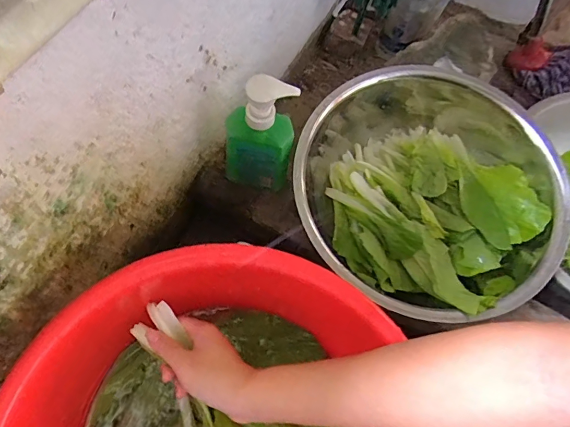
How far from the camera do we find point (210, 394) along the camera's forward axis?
346mm

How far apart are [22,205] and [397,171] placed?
0.473m

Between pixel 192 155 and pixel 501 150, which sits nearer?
pixel 192 155

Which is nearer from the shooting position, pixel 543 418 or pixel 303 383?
pixel 543 418

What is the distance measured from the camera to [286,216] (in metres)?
0.639

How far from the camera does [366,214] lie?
58.3 centimetres

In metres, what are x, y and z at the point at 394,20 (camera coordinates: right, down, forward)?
(0.216, -0.388, 0.848)

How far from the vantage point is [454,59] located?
2.508 ft

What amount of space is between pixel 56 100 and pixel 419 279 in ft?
1.534

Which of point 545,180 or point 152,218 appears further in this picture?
point 545,180

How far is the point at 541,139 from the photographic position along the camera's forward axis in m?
0.566

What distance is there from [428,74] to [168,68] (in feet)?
1.261

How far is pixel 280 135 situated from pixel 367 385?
31.1 cm

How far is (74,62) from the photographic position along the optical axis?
0.894 feet

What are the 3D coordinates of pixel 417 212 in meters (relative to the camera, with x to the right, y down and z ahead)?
(0.173, -0.002, 0.570)

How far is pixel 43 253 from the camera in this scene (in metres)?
0.354

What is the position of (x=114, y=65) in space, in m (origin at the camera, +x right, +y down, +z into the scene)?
(-0.135, -0.117, 0.314)

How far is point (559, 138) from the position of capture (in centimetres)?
78.3

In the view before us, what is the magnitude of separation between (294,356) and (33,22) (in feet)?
1.348

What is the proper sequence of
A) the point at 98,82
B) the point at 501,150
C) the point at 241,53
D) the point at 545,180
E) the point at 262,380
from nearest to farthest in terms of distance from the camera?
the point at 98,82
the point at 262,380
the point at 241,53
the point at 545,180
the point at 501,150

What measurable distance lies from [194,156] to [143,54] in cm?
23.8

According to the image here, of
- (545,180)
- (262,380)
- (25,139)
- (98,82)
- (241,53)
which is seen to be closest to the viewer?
(25,139)

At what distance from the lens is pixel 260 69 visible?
0.642m
